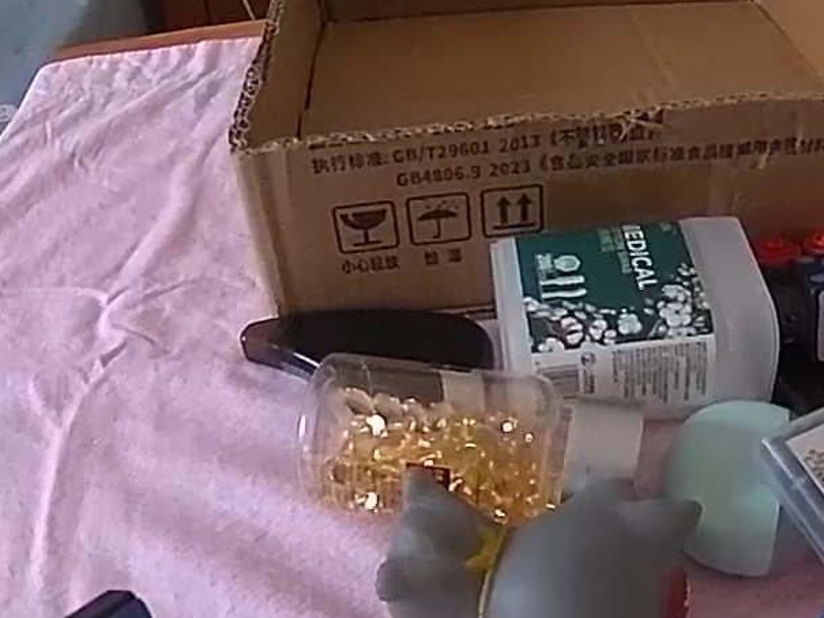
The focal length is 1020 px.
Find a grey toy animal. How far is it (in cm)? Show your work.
Location: (578, 592)
Edges: (383, 563), (678, 615)
Apparent size = sqrt((678 - 383)**2 + (615 - 563)**2) = 300 px
Real size ~ 7.2 cm
Distance from the camera = focal length * real size / apparent size = 1020 * 7.2 / 300 = 24.5 cm
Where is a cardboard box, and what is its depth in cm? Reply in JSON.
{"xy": [465, 76], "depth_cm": 47.5}
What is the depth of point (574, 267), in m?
0.317
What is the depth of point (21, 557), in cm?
29.0
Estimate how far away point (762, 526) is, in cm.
26.7
